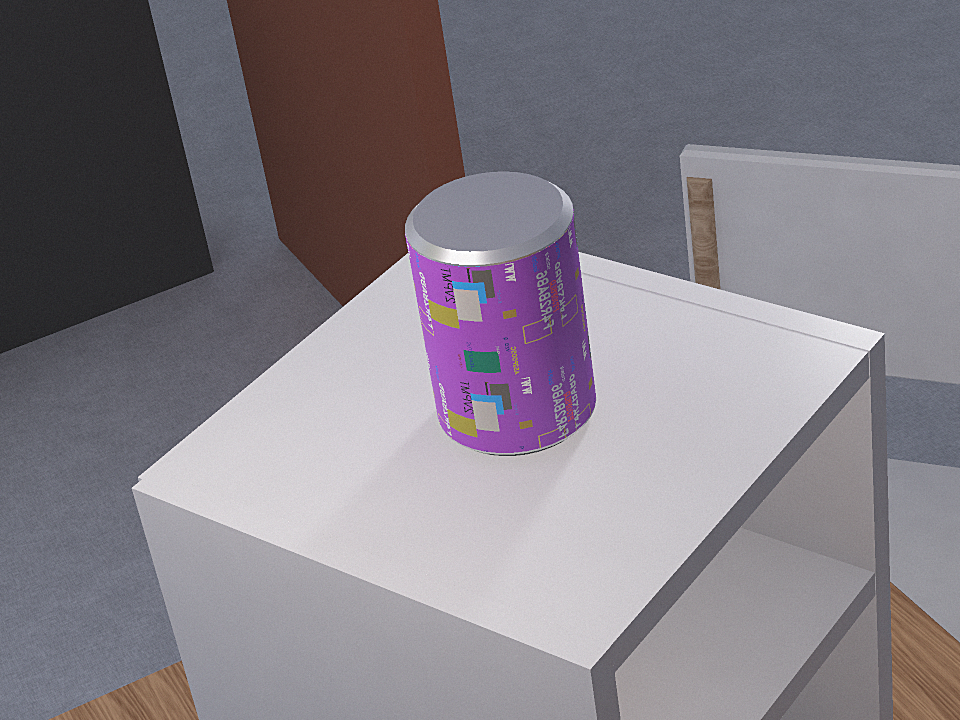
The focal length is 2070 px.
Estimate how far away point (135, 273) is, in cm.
366.9
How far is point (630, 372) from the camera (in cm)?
97.7
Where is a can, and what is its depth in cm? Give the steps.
Position in the image: (502, 312)
Edge pixels: (483, 173), (518, 454)
Span in the image = √((518 − 483)² + (454 − 173)²) = 283 px
Real span ≈ 12.7 cm
Depth = focal length × real span ÷ span in the image = 2070 × 12.7 ÷ 283 = 92.9 cm
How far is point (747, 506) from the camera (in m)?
0.901
